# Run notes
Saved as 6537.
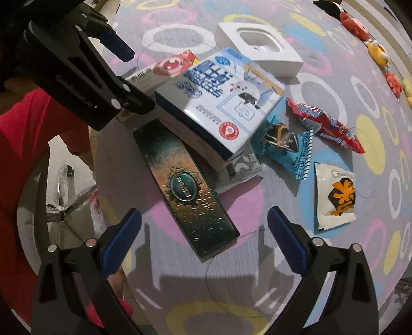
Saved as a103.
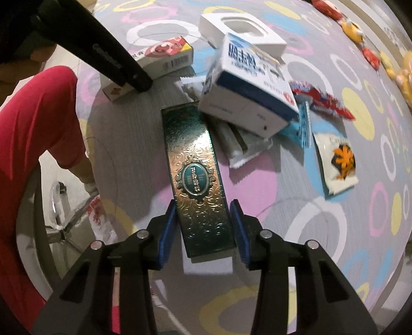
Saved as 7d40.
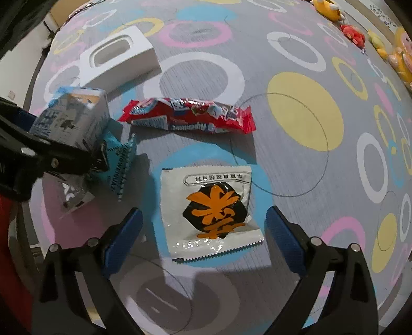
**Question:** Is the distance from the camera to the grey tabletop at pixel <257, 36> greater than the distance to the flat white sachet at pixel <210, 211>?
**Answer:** Yes.

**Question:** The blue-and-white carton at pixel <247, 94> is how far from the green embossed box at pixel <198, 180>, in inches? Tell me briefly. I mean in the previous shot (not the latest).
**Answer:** About 2.5 inches, straight-line.

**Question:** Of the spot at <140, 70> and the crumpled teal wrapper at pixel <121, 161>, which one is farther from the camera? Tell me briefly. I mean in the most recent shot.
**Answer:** The spot at <140, 70> is further.

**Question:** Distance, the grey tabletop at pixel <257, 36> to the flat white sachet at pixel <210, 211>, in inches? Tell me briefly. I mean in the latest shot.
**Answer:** roughly 10.0 inches

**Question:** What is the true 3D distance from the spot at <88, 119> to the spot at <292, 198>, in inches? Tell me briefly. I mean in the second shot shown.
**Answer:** 9.2 inches

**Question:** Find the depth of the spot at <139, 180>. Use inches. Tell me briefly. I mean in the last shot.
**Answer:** 5.0 inches or so.

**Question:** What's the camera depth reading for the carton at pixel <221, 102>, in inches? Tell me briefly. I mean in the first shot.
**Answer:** Roughly 3.6 inches.

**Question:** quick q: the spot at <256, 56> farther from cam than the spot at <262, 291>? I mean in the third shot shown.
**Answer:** Yes.

